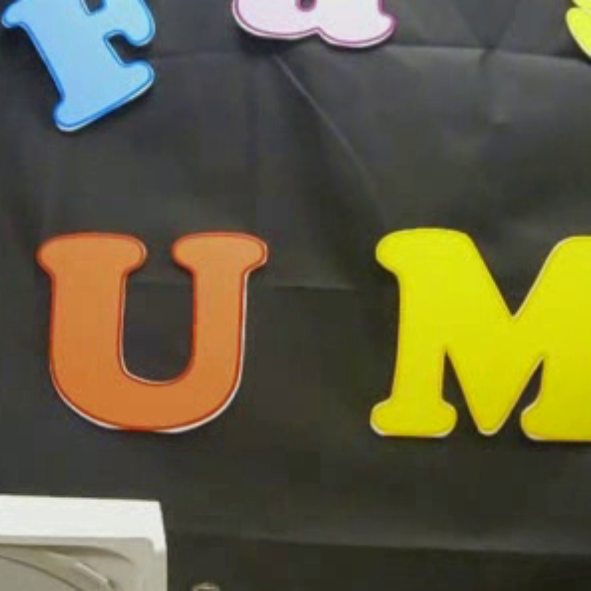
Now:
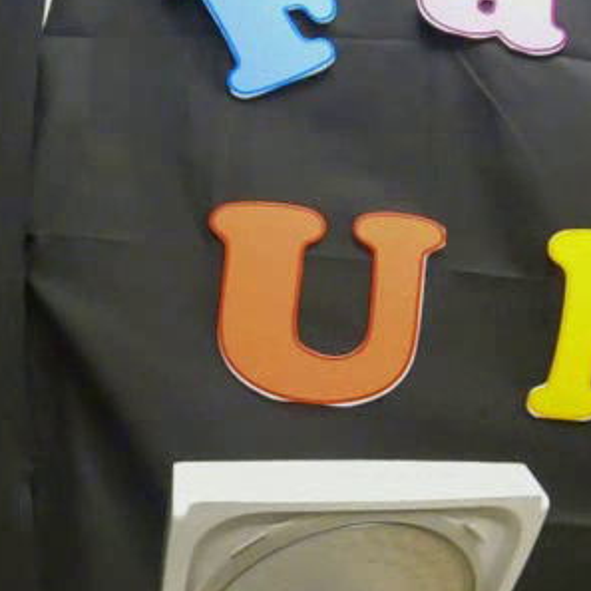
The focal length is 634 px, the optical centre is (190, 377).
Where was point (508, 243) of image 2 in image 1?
[337, 252]
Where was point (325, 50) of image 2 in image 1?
[144, 73]
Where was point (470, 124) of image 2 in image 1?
[292, 130]
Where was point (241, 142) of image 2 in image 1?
[69, 174]
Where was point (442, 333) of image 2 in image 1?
[273, 352]
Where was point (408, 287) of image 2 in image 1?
[231, 307]
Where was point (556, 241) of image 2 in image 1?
[384, 246]
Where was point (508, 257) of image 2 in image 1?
[338, 267]
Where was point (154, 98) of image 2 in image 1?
out of view
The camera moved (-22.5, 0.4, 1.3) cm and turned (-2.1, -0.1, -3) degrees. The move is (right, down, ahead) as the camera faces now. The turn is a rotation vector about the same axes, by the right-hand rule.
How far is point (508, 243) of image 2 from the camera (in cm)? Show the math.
Match in image 1: (337, 252)
Lens distortion: too large to triangulate
Estimated depth: about 74.1 cm
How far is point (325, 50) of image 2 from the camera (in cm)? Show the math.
Match in image 1: (144, 73)
Lens distortion: too large to triangulate
Estimated depth: about 76.1 cm
